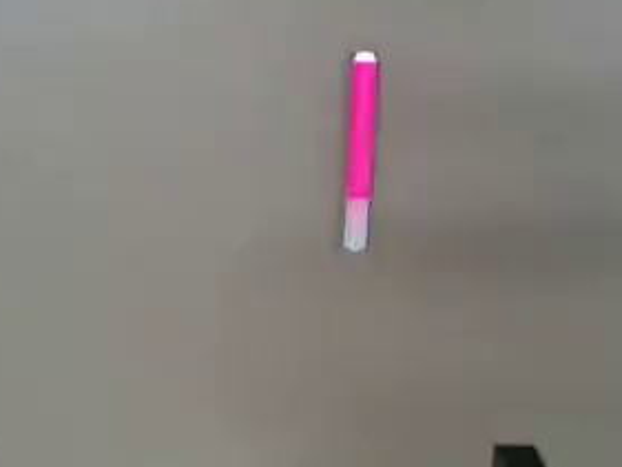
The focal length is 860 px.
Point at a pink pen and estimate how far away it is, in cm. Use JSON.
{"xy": [364, 147], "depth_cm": 57.5}
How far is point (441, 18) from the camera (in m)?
0.565
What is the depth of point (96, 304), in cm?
60.7
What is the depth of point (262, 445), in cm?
62.7
